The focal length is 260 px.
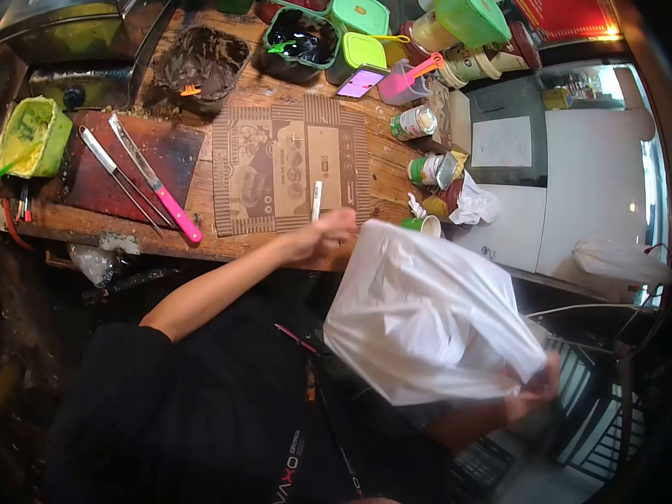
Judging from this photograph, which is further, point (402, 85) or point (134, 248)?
point (402, 85)

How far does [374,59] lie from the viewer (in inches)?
16.42

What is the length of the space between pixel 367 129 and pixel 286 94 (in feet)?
0.69

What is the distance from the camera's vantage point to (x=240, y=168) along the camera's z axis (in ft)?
1.49

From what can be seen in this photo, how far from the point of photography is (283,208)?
1.661ft

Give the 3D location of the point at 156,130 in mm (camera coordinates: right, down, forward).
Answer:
(-320, -222, 345)

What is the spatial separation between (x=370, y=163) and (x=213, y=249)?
1.330 ft

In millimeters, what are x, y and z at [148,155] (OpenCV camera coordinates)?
(-330, -172, 347)

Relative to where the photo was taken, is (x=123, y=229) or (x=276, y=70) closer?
(x=123, y=229)

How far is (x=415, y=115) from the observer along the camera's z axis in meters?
0.52

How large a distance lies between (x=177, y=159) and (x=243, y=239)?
20.2 cm

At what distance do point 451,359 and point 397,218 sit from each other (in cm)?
46.7

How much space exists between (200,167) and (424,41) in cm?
58.8

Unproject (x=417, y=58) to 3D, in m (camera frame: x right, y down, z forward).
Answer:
(0.221, -0.481, 0.495)

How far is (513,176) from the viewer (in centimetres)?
88.8

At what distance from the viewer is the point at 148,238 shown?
386mm

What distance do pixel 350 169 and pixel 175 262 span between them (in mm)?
448

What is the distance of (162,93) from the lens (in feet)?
1.14

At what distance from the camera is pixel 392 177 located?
626 mm

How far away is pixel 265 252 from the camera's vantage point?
36.2cm
